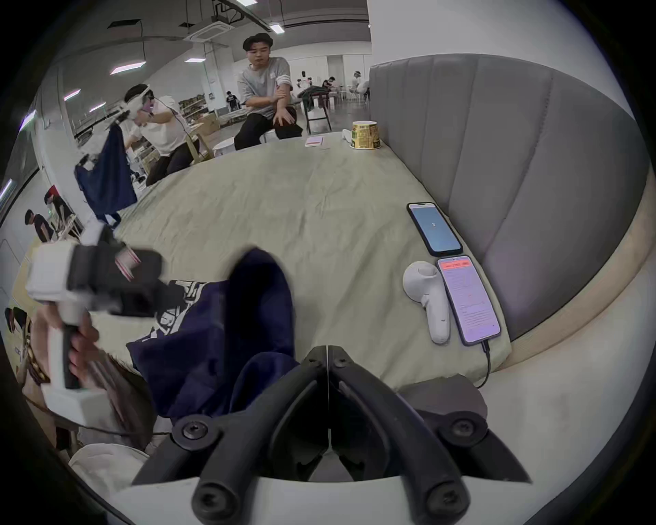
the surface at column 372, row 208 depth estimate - 43.9 cm
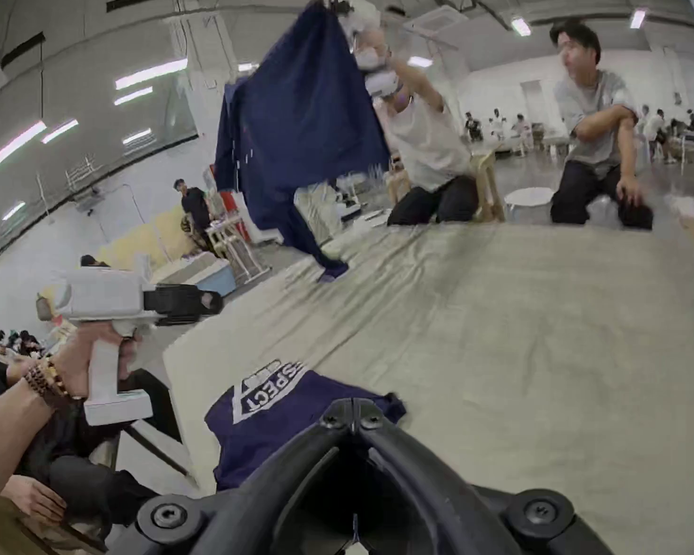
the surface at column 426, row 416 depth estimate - 35.1 cm
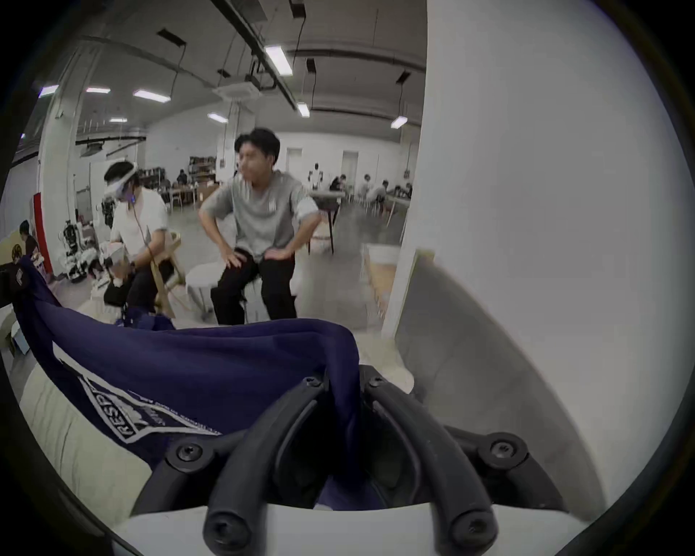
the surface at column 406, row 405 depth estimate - 6.6 cm
